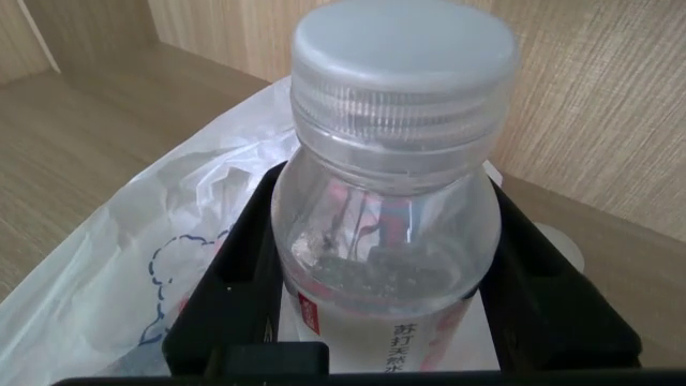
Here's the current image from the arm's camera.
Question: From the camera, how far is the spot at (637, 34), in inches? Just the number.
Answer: 9.1

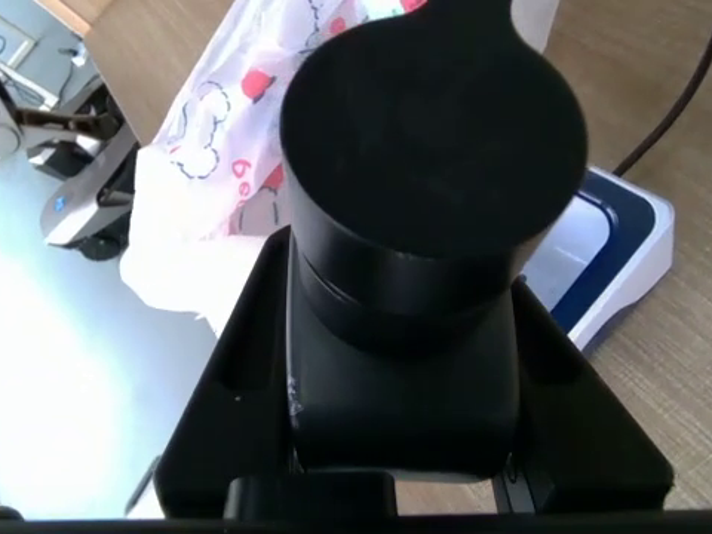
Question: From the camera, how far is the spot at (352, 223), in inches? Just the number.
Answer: 2.0

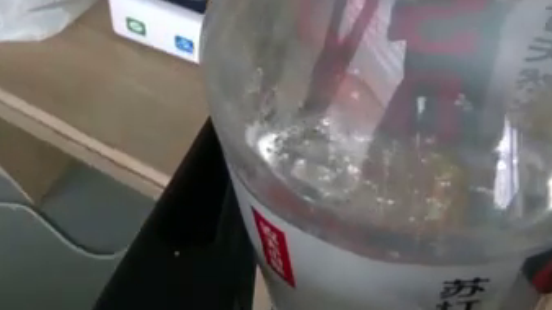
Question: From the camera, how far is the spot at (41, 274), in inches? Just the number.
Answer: 44.0

